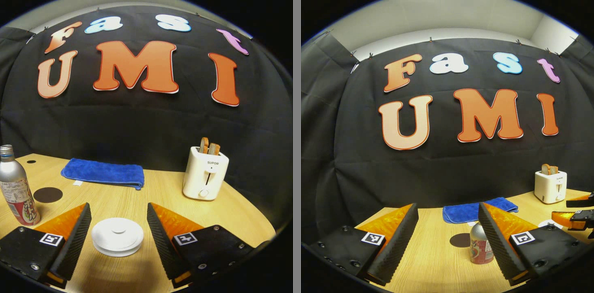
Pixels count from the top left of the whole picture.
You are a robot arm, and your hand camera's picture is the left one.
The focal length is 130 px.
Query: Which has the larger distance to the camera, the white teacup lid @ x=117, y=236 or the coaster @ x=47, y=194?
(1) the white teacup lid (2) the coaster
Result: (2)
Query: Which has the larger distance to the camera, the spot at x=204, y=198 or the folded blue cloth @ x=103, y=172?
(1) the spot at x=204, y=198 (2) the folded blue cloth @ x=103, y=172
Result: (2)
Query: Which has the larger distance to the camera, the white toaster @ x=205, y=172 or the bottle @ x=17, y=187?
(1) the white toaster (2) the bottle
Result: (1)
